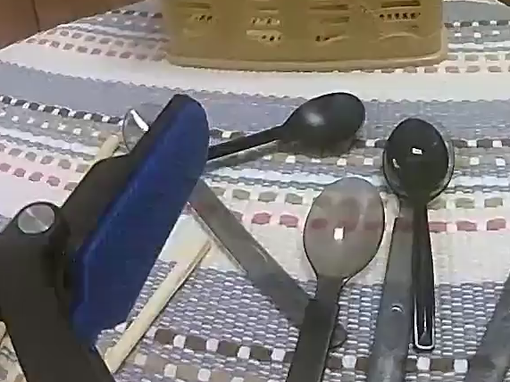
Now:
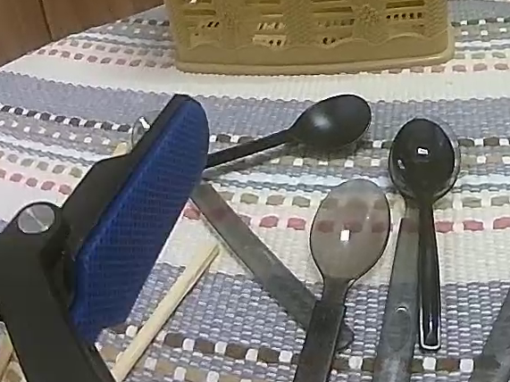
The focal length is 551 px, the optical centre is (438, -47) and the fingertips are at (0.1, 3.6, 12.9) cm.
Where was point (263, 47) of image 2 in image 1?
[257, 42]
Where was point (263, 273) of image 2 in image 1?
[256, 270]
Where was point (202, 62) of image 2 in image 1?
[194, 55]
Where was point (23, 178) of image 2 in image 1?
[11, 168]
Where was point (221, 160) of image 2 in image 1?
[213, 155]
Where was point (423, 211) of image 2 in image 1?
[417, 211]
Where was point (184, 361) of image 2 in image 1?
[175, 358]
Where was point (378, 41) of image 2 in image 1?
[372, 40]
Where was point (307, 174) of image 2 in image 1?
[300, 171]
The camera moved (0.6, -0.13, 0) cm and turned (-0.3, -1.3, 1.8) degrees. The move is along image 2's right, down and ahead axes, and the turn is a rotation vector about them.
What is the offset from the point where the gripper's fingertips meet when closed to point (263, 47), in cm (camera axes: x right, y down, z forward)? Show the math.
Same point in image 1: (257, 42)
Lens distortion: too large to triangulate
Depth by eye: about 32.8 cm
Right of the camera: about -10.9 cm
Down from the camera: about 5.9 cm
From the fingertips = (right, down, depth) - fingertips = (-10.9, 5.9, 32.8) - (0.1, 3.6, 12.9) = (-11.0, 2.3, 19.9) cm
If I closed now, would that point be between the fingertips? no
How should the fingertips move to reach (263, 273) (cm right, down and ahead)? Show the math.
Same point in image 1: (256, 270)
Lens distortion: noticeable, but triangulation still works here
With the camera's turn undone = (256, 270) rotated by (0.3, 1.3, -1.8) degrees = (280, 269)
Shift in x = 280 - 263 = 17 px
Pixels from centre = 280 - 438 = -158 px
Depth = (focal length * move right - pixels from centre * move ahead) / shift = (551 * 0.6 - (-158) * 0) / 17 = (330.6 - 0) / 17 = 330.6 / 17 = 19.4 cm
Right of the camera: about -7.3 cm
Down from the camera: about 13.4 cm
From the fingertips = (right, down, depth) - fingertips = (-7.3, 13.4, 19.4) - (0.1, 3.6, 12.9) = (-7.4, 9.8, 6.5) cm
If I closed now, would that point be between the fingertips? no
